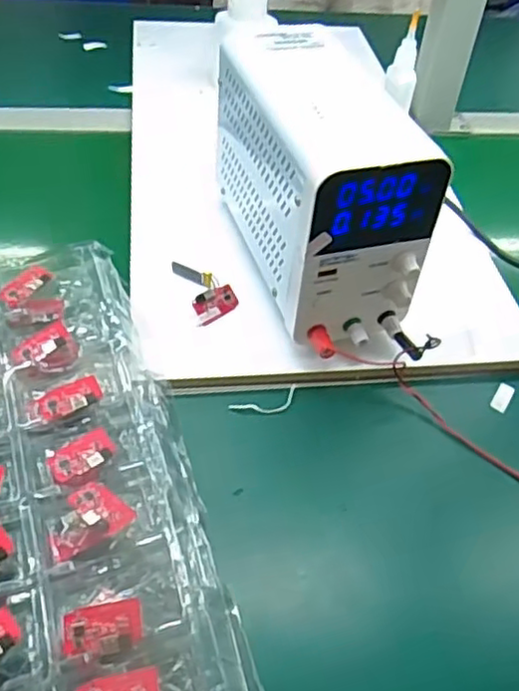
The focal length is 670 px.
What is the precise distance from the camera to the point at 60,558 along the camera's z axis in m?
0.35

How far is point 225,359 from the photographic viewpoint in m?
0.47

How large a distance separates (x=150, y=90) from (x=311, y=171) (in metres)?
0.41

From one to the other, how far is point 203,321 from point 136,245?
98mm

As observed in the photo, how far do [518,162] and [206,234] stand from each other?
0.40 meters

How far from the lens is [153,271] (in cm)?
51.1

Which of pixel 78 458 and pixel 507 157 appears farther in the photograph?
pixel 507 157

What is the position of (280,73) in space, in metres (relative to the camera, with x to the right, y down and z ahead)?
(0.014, -0.183, 0.440)

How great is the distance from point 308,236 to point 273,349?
108mm

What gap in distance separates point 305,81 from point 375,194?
0.11 metres

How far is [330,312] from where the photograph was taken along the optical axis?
18.53 inches

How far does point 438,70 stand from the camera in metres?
0.68

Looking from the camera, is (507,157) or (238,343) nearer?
(238,343)

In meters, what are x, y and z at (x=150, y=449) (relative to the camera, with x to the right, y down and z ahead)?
(-0.059, 0.056, 0.366)

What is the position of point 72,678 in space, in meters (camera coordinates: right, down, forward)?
(-0.085, 0.151, 0.310)

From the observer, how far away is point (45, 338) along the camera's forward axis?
42.9 cm

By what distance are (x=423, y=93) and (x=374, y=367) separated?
1.273 ft

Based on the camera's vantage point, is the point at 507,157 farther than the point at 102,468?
Yes

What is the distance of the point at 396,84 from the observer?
0.69 m

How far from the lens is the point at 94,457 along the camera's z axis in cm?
37.5

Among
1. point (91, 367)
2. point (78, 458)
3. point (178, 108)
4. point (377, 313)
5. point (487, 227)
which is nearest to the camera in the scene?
point (78, 458)

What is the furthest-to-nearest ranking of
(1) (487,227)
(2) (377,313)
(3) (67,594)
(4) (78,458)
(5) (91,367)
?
(1) (487,227) > (2) (377,313) > (5) (91,367) > (4) (78,458) > (3) (67,594)

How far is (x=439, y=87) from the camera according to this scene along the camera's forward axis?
0.69 meters
